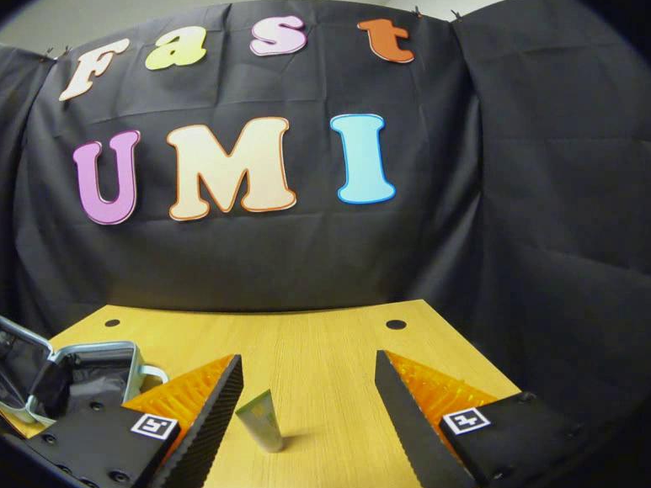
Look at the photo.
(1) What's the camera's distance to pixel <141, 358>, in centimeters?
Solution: about 41.2cm
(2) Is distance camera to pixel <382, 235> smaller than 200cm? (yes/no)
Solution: yes
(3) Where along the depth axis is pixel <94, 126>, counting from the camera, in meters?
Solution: about 0.596m
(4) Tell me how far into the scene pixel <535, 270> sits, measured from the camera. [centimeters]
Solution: about 64.1cm
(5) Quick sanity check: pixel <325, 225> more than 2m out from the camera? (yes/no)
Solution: no
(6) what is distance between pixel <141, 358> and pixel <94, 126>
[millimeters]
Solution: about 870mm
